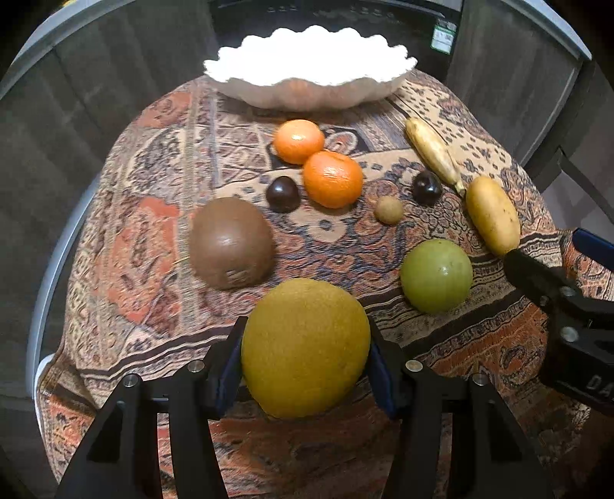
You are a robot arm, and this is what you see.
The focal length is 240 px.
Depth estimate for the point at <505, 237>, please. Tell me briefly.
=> About 0.138 m from the camera.
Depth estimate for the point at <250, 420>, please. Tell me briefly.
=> About 0.124 m from the camera.
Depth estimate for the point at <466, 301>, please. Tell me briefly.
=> About 0.146 m from the camera.
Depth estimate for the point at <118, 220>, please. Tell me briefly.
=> About 0.199 m from the camera.
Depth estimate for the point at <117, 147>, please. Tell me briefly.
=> About 0.266 m from the camera.
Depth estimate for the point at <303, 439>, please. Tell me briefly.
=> About 0.119 m from the camera.
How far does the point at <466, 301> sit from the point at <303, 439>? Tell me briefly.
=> Just about 0.150 m.
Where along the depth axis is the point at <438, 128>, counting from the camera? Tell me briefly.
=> It's about 0.228 m away.
